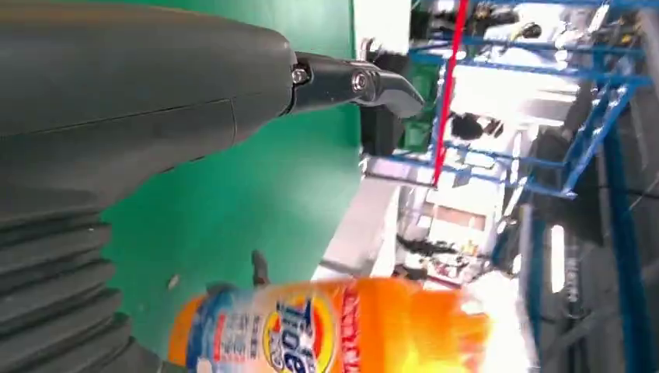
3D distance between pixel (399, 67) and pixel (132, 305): 32 inches
